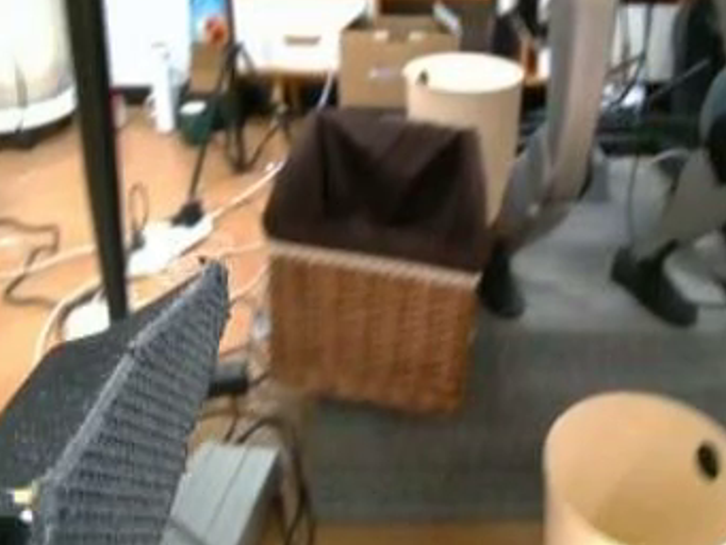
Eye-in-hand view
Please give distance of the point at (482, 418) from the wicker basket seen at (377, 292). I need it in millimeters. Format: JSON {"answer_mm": 224}
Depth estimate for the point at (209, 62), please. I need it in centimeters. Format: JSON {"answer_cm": 245.0}
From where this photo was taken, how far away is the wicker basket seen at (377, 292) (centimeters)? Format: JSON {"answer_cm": 100.8}
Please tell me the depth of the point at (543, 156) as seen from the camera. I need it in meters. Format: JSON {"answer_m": 1.056}
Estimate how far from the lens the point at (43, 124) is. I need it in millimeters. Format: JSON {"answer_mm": 2581}
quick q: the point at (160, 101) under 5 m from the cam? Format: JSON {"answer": true}
